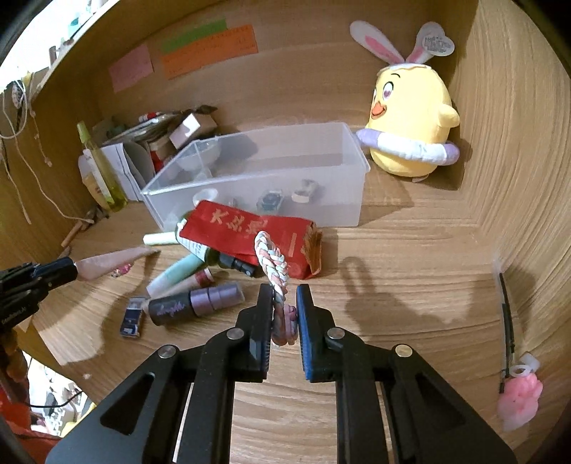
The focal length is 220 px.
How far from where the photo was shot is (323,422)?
10.7 centimetres

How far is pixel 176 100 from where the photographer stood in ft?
1.219

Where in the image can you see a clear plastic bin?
(353, 157)

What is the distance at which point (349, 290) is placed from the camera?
0.599 ft

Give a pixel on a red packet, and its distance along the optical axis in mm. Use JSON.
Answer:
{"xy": [246, 232], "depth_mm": 208}

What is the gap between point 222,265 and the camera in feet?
0.718

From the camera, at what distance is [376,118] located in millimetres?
253

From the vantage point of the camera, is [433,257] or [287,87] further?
[287,87]

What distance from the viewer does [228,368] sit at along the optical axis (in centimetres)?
6.0

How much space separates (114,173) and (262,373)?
481 mm

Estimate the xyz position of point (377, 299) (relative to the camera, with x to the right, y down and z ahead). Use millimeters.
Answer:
(81, 53, 171)

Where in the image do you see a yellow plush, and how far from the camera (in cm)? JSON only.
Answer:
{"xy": [410, 114], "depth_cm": 20.6}

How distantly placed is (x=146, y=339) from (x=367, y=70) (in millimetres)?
499

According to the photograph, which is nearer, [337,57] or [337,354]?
[337,354]

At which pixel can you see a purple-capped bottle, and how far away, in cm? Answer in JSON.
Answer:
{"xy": [196, 303], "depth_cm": 17.1}

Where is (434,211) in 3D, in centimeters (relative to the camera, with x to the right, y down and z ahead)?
(19.9, -3.4, 23.4)

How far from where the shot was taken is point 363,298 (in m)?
0.173

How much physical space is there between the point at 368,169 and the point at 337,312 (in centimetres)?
13.0

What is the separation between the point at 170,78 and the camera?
334 mm

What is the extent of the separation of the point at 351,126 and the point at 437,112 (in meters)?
0.203

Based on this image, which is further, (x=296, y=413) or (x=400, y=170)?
(x=400, y=170)
